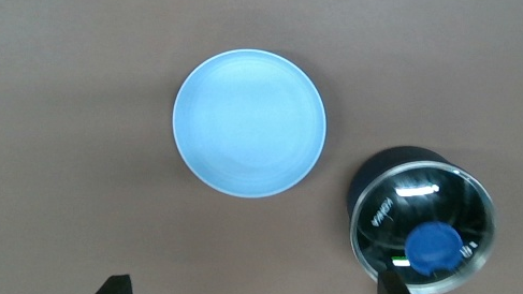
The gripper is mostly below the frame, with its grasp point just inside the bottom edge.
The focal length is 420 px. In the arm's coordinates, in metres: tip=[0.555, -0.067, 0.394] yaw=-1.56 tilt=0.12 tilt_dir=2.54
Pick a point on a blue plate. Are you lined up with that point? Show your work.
Blue plate: pixel (248, 112)
Where the gripper would land: (291, 111)
Error right in the image ~ -0.057 m
Error up in the image ~ -0.001 m
Image right, in the arm's axes = (cos(yaw), sin(yaw)) = (cos(-1.56), sin(-1.56)) = (0.011, -1.000)
Image up, in the arm's axes = (-sin(yaw), cos(yaw)) = (1.000, 0.011)
Move = error right * image right + error up * image up = -0.057 * (0.011, -1.000) + (-0.001) * (1.000, 0.011) = (-0.002, 0.057) m
Goal = tip + move = (0.555, -0.067) + (-0.002, 0.057) = (0.553, -0.010) m
Length of the move = sqrt((-0.002)**2 + 0.057**2) = 0.057 m
Lined up (within 0.02 m)? 0.057 >= 0.02, so no
